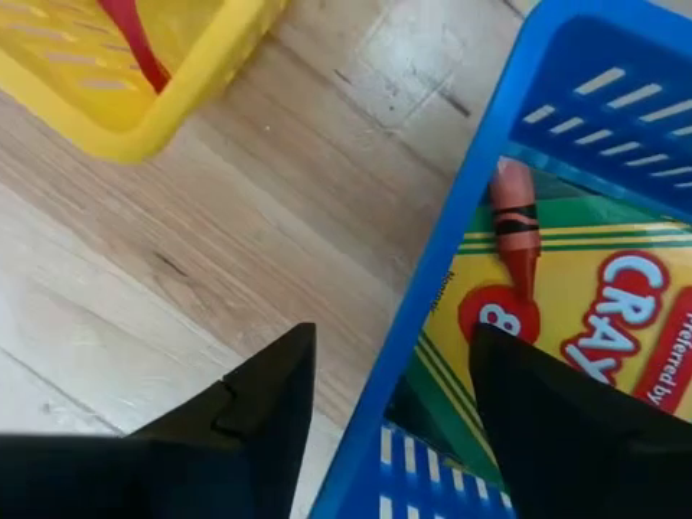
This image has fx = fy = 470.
<question>Range to the point at (5, 329)? No need to be exact.</question>
<answer>By my estimate, the point at (5, 329) is 14 centimeters from the camera.</answer>
<question>For this image, determine the depth of the point at (463, 319). No need to be exact.</question>
<answer>Relative to the camera, the point at (463, 319) sits at a depth of 12 centimeters.</answer>
<question>Camera distance of the point at (353, 326)? No need to be exact.</question>
<answer>The camera sees the point at (353, 326) at a depth of 14 centimeters.</answer>
<question>Tell me the distance from the viewpoint to the point at (274, 64). No need to be exact.</question>
<answer>In this image, the depth of the point at (274, 64) is roughly 12 centimeters.</answer>
<question>At what distance from the camera does the point at (593, 202) appear? No need to be exact.</question>
<answer>The range from the camera to the point at (593, 202) is 12 centimeters.</answer>
<question>How far into the scene is the point at (150, 22), counting from the camera? No need to be exact.</question>
<answer>The photo places the point at (150, 22) at a depth of 12 centimeters.</answer>
